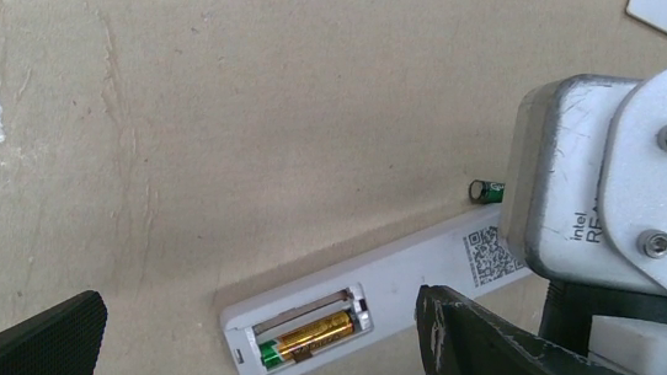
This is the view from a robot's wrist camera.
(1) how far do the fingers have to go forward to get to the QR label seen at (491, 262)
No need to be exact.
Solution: 6 centimetres from the fingertips.
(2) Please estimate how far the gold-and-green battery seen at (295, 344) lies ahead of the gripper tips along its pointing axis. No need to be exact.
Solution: The gold-and-green battery seen at (295, 344) is 3 centimetres ahead.
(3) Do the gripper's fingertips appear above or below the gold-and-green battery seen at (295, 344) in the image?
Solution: The gripper's fingertips appear above the gold-and-green battery seen at (295, 344) in the image.
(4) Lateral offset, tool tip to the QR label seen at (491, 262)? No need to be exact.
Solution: Best guess: 10 centimetres right.
